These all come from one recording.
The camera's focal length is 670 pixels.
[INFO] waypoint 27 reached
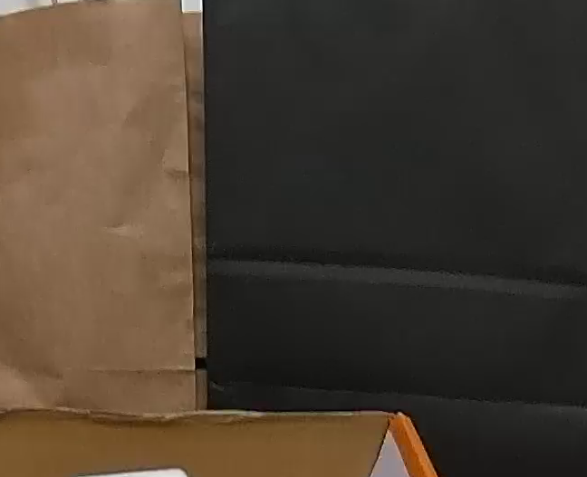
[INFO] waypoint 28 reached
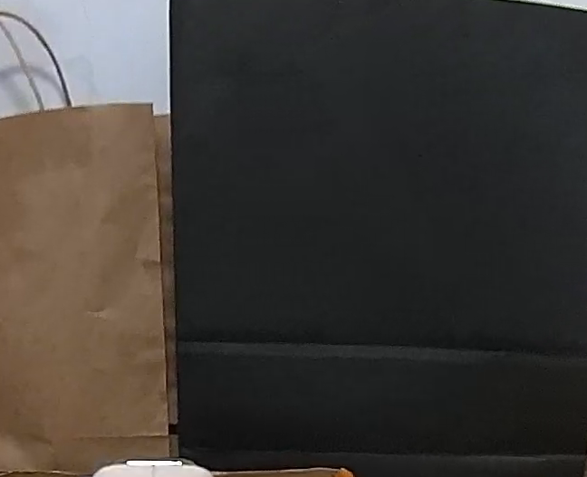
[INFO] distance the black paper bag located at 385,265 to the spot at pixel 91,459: 22.9 cm
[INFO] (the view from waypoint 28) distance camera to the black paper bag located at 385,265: 37.0 cm
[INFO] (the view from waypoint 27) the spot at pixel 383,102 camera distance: 31.2 cm
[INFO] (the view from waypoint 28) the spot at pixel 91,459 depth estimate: 41.2 cm
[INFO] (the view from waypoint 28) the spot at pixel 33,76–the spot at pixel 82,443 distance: 27.0 cm
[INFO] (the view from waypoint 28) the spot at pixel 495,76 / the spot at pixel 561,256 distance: 10.5 cm
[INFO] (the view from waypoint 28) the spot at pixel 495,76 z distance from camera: 36.0 cm
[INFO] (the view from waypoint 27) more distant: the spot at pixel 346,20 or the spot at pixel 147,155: the spot at pixel 147,155
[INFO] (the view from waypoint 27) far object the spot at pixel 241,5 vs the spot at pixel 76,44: the spot at pixel 76,44
